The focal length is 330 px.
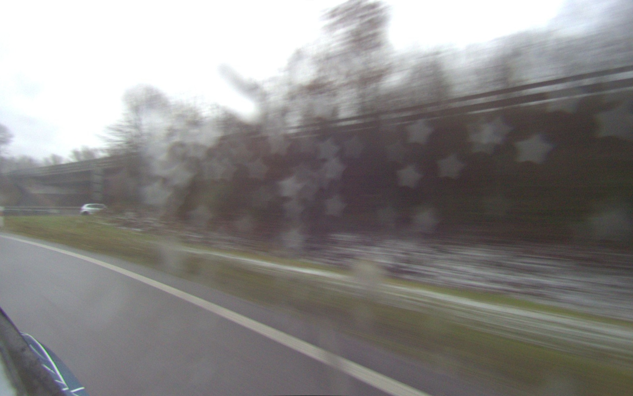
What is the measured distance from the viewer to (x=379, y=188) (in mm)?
12213

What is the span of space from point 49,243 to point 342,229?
11.1 metres

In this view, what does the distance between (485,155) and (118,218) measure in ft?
70.6

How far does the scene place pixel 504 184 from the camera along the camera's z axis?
9.94 meters

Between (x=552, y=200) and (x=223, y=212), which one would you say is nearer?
(x=552, y=200)

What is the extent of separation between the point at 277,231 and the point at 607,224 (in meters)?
9.61

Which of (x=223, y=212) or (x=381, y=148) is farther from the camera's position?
(x=223, y=212)

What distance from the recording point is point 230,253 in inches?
482

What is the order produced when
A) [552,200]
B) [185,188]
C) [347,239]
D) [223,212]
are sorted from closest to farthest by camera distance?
[552,200] < [347,239] < [223,212] < [185,188]

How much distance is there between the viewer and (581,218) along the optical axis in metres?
7.48

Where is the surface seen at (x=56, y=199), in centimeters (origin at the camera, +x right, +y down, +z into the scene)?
(-4785, 47, 6168)

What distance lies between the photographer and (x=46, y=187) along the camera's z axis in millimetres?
60255

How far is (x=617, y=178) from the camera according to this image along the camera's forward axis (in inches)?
291

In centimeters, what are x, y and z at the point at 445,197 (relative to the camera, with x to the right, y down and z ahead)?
(374, 1, 920)

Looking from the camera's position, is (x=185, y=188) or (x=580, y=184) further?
(x=185, y=188)

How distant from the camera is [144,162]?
896 inches

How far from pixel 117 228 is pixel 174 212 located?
383 cm

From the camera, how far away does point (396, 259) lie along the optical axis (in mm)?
8957

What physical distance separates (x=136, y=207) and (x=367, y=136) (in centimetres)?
1753

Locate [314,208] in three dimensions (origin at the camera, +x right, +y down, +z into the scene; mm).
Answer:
(115, 449, 13482)

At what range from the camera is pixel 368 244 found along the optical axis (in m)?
9.91

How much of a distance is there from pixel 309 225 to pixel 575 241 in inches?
304

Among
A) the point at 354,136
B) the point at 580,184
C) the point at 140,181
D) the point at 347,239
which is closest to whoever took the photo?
the point at 580,184
